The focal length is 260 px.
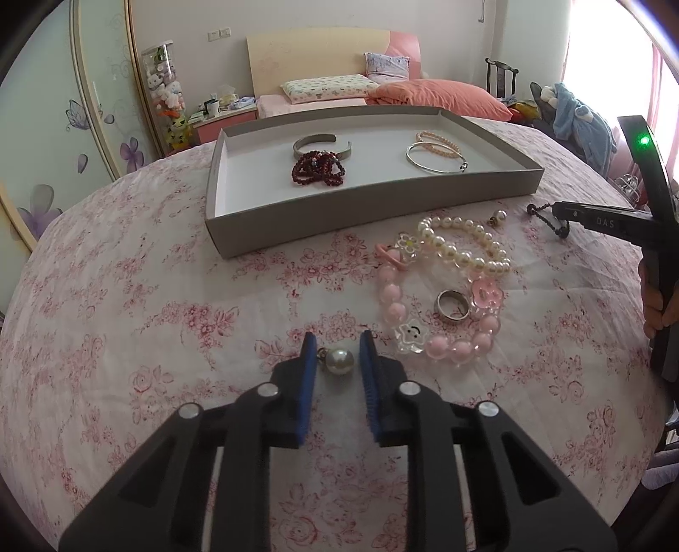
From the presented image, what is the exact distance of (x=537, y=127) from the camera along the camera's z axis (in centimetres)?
132.9

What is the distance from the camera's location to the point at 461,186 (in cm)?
18.0

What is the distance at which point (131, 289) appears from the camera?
0.151 meters

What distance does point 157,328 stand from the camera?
13.2cm

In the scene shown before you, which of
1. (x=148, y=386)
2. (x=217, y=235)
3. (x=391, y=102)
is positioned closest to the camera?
(x=148, y=386)

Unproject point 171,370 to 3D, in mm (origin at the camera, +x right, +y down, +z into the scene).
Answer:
(-92, 51, 115)

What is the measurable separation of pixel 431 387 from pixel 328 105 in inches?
65.27

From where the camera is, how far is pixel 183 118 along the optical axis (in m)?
1.394

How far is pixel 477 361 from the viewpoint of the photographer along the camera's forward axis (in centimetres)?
11.8

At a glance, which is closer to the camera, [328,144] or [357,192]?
[357,192]

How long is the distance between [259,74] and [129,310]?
207.6cm

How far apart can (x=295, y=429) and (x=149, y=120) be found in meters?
2.303

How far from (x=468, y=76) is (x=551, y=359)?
317.3 cm

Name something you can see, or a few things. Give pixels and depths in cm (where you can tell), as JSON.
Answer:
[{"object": "pink pearl bracelet", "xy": [437, 138]}, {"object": "white pearl bracelet", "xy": [467, 246]}, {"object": "silver bangle", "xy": [435, 161]}, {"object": "grey tray", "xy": [365, 208], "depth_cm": 17.0}, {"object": "silver ring", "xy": [453, 305]}, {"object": "loose pearl earring", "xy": [340, 361], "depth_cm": 11.5}]

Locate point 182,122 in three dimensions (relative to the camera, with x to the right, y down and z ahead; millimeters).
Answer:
(-1134, -1120, 1394)

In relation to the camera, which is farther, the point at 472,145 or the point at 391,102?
the point at 391,102

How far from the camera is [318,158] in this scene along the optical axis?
21.7 centimetres

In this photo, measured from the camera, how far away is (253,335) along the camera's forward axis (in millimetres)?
131
